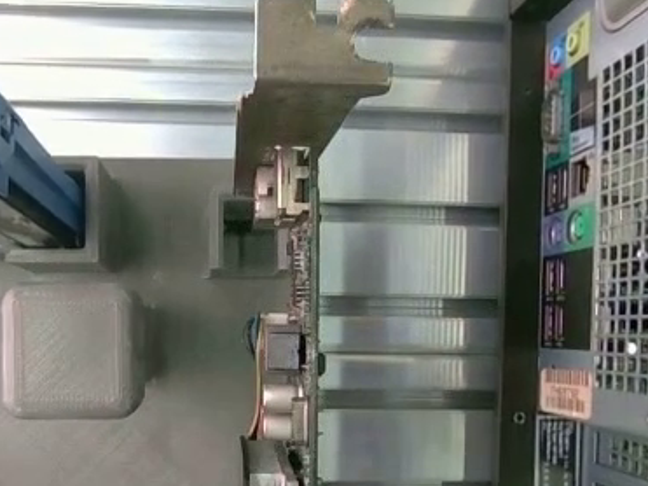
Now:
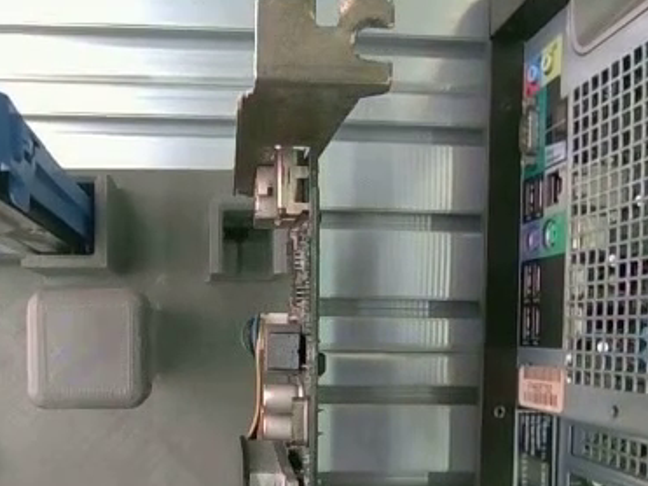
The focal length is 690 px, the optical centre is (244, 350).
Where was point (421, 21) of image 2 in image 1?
[434, 1]
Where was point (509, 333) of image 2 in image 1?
[529, 333]
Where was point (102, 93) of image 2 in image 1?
[94, 77]
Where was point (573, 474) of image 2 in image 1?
[598, 484]
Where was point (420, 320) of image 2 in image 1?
[433, 320]
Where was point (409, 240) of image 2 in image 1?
[421, 234]
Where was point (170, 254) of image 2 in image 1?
[167, 249]
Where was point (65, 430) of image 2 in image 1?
[55, 437]
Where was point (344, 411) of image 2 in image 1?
[352, 417]
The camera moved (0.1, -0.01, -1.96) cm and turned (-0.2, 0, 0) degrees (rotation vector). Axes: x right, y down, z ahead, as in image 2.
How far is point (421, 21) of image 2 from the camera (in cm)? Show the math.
In image 1: (434, 1)
Lens distortion: small
Without the rotation = (434, 1) rotated by (0.2, 0, 0) degrees = (434, -2)
Parallax in y = -2 − 21 = -23 px
Pixels from centre = -2 − 350 = -352 px
Depth = (focal length × move down − pixels from centre × move ahead) / parallax = (690 × (-0.01) − (-352) × (-1.96)) / (-23) = (-6.9 − 689.92) / (-23) = -696.82 / (-23) = 30.3 cm
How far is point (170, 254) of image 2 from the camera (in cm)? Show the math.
In image 1: (167, 249)
Lens distortion: small
Without the rotation = (167, 249) rotated by (0.2, 0, 0) degrees = (167, 247)
Parallax in y = 247 − 254 = -7 px, too small to triangulate
Depth ≈ 30.3 cm
